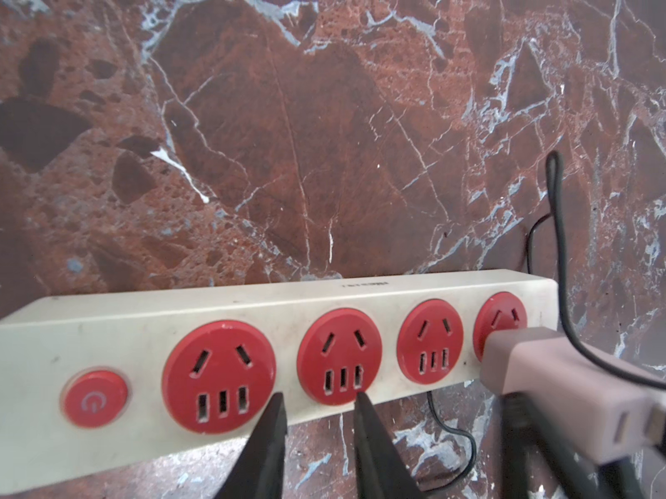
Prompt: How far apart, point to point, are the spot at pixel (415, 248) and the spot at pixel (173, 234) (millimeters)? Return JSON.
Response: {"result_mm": 123}

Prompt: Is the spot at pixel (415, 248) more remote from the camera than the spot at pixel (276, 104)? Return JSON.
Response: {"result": true}

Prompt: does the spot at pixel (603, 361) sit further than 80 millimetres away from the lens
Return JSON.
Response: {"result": true}

